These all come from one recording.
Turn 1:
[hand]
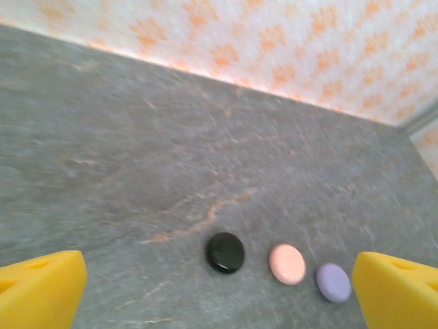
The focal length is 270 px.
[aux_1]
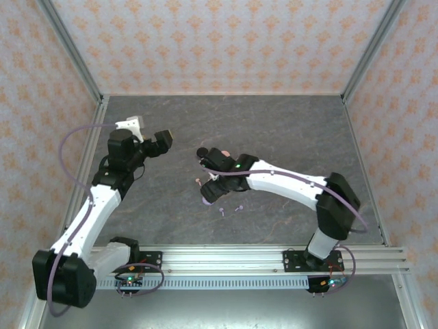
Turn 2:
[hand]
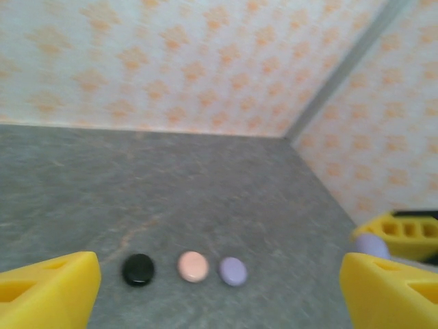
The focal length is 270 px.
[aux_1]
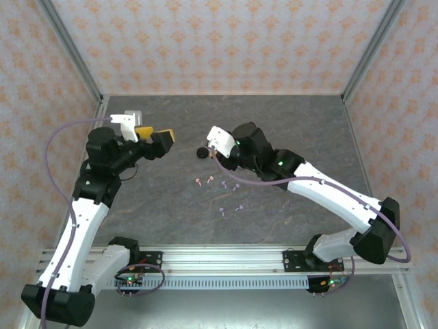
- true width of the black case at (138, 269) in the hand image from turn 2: 5cm.
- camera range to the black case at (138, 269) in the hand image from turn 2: 39cm.
